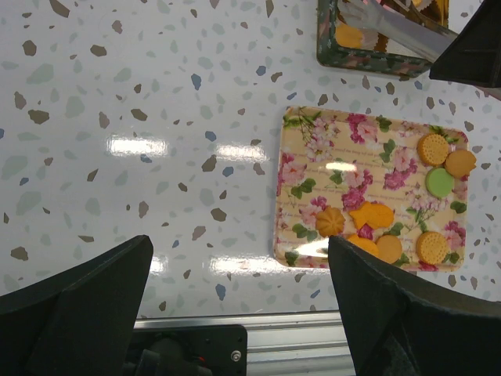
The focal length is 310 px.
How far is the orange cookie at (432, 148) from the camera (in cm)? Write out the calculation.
Actual span ≈ 4.7 cm
Opposite edges: (432, 134), (432, 165)
Span in pixels = 165 - 134 = 31 px
Distance = focal length · actual span / span in pixels = 310 · 4.7 / 31 = 47.0 cm
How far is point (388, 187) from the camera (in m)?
0.439
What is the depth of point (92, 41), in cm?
37.2
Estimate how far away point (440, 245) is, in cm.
44.2
